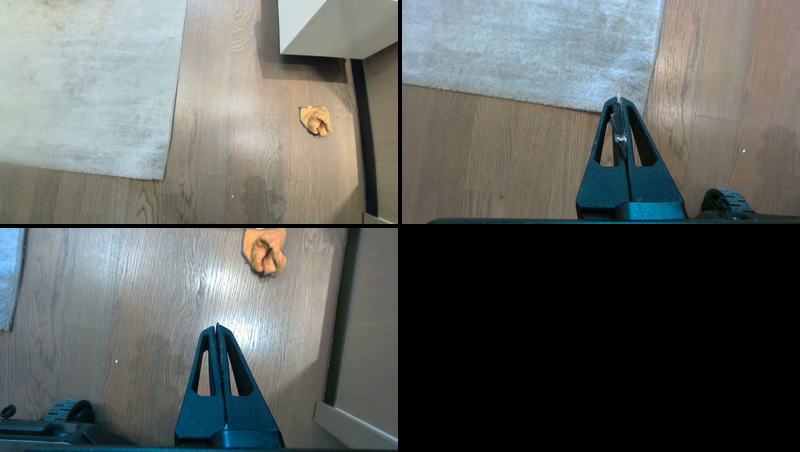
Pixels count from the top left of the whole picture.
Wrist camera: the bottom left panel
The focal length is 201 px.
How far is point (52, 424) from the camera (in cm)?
37.9
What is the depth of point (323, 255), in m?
0.574
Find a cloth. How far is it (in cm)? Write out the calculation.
Position in the image: (264, 253)
Edge pixels: (241, 252), (282, 252)
Apparent size = 282 - 241 = 41 px
True size ~ 11.1 cm
Distance = focal length * true size / apparent size = 201 * 11.1 / 41 = 54.4 cm
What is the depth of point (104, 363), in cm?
57.4
